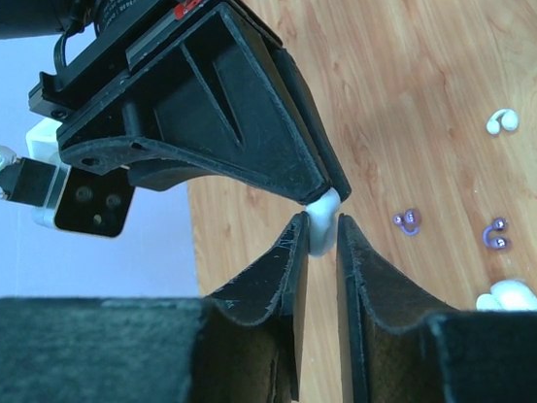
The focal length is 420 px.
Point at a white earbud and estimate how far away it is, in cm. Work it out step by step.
Location: (506, 116)
Opposite edges: (486, 124), (517, 117)
Span in the image = sqrt((517 - 486)**2 + (124 - 117)**2) = 32 px
Real span ~ 2.7 cm
Depth = focal length * real span / span in the image = 420 * 2.7 / 32 = 35.4 cm
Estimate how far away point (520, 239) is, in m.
0.364
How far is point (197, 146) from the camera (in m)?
0.166
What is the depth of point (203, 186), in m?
0.668
